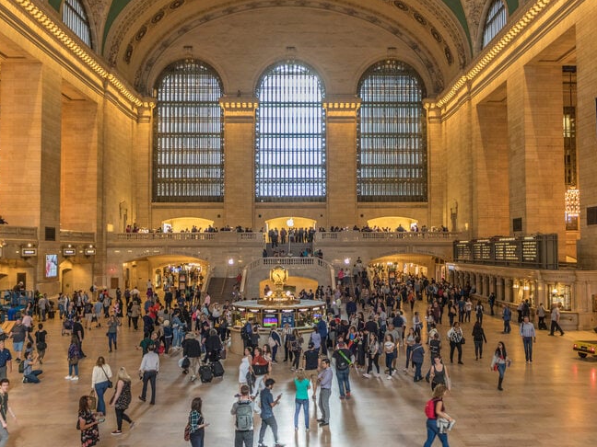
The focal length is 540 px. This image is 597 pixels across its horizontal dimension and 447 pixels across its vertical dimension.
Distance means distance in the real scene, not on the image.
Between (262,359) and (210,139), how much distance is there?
33.4m

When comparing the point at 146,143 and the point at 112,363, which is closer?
the point at 112,363

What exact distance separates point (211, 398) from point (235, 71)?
34.0 meters

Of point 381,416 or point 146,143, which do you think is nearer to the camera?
point 381,416

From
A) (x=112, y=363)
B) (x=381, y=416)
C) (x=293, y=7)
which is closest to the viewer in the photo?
(x=381, y=416)

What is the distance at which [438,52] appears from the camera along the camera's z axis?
38.2 metres

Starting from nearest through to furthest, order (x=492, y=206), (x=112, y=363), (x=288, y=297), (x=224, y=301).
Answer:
(x=112, y=363) → (x=288, y=297) → (x=224, y=301) → (x=492, y=206)

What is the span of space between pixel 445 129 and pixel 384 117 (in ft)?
16.4

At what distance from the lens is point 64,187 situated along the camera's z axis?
32014 mm

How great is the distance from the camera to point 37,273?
81.2ft

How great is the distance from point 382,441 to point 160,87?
38191 millimetres

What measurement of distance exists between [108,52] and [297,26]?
14150mm

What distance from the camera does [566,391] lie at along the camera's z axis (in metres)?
10.5

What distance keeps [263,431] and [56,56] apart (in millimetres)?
24981

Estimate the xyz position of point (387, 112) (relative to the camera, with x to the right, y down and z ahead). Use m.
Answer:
(6.87, -8.54, 42.01)

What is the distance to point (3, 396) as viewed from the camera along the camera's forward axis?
7556mm

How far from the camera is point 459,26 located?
3333 centimetres

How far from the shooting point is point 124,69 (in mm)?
37206

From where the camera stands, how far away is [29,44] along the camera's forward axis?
80.1 feet

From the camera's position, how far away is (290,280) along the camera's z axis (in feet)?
108

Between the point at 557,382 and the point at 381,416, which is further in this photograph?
the point at 557,382

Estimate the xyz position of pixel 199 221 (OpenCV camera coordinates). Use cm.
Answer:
(-753, -16, 4178)

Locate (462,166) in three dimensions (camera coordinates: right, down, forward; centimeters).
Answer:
(1052, -369, 3480)
